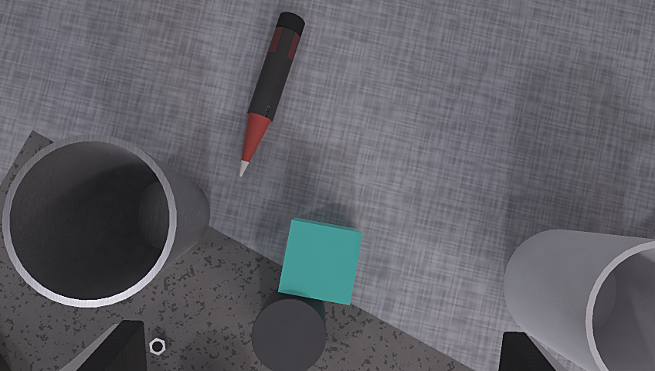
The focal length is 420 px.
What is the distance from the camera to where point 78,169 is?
0.674 feet

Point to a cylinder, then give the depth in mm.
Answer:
[290,332], 231 mm

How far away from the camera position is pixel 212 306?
27.5cm

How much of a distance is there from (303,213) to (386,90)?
10.0 centimetres

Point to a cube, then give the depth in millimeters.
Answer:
(320,260), 237 millimeters

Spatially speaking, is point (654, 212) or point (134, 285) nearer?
point (134, 285)

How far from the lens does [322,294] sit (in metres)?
0.236

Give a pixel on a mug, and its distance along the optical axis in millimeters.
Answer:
(568,288), 210 millimeters

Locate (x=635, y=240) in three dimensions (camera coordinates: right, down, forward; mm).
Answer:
(148, 27, 203)

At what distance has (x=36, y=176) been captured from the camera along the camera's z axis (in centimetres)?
18.6

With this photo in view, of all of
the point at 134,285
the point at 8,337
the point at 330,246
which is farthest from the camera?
the point at 8,337

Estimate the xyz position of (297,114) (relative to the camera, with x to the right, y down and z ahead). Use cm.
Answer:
(-2.0, -4.7, 28.2)

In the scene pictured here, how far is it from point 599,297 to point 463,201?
10.7 cm

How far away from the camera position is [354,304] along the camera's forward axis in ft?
0.909

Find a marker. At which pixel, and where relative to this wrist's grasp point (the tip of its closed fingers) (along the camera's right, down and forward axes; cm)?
(271,82), offset (-3.4, -11.4, 14.7)

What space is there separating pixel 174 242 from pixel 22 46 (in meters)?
0.205

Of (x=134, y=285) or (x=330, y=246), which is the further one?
(x=330, y=246)

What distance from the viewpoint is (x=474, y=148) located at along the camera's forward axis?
28.3cm

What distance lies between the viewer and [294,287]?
0.236m

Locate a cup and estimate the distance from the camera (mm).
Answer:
[99, 219], 238 mm

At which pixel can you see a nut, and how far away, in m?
(155, 349), 0.271 m

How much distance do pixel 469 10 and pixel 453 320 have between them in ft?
0.683

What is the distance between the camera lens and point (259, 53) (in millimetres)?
283
